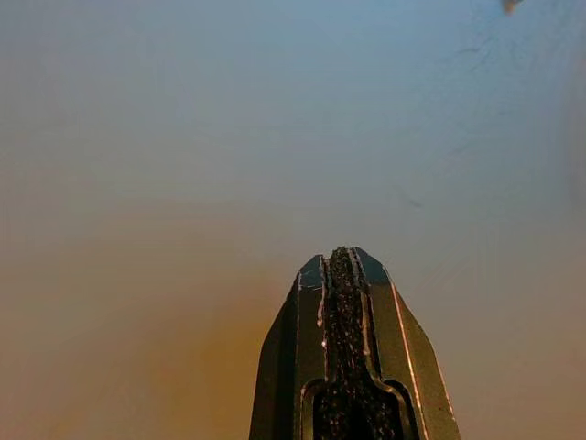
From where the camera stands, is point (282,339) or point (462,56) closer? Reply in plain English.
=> Point (282,339) is the nearer one.
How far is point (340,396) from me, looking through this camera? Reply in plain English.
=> 2.6in.
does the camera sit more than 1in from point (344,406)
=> yes
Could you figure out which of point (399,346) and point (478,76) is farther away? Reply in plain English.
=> I'd go with point (478,76).
